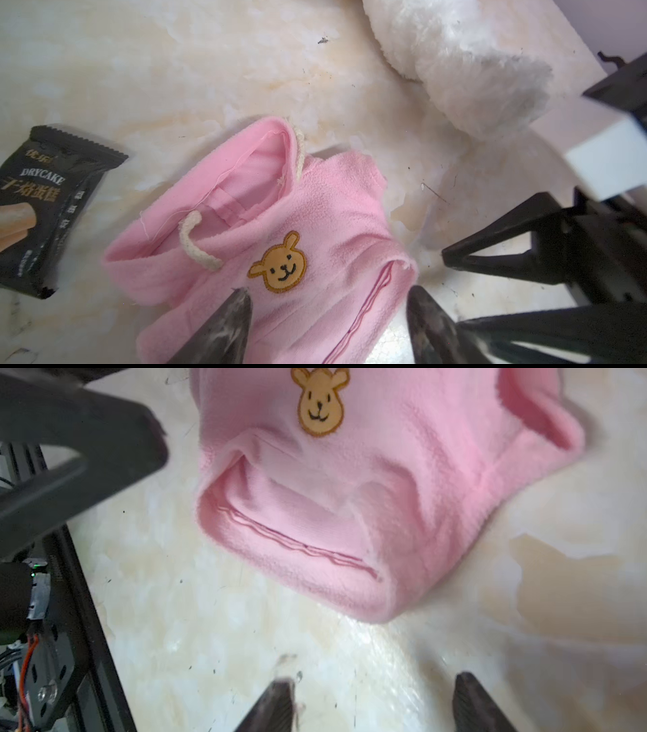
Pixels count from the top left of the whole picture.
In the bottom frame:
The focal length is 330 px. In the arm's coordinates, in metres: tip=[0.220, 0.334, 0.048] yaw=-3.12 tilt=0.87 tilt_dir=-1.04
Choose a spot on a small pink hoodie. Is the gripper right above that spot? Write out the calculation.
Small pink hoodie: pixel (373, 456)
Going straight down, the gripper lands at: (415, 668)
Error right in the image ≈ -0.010 m
Error up in the image ≈ 0.078 m
Image right, in the arm's axes = (cos(yaw), sin(yaw)) = (cos(-3.12), sin(-3.12)) = (-1.000, -0.022)
Image up, in the arm's axes = (-sin(yaw), cos(yaw)) = (0.022, -1.000)
Move = error right * image right + error up * image up = -0.010 * (-1.000, -0.022) + 0.078 * (0.022, -1.000) = (0.012, -0.078) m
New position = tip + move = (0.220, 0.334) + (0.012, -0.078) = (0.232, 0.256) m
Length of the move = sqrt(0.012^2 + (-0.078)^2) = 0.079 m
Lined up (within 0.02 m)? 0.079 >= 0.02, so no
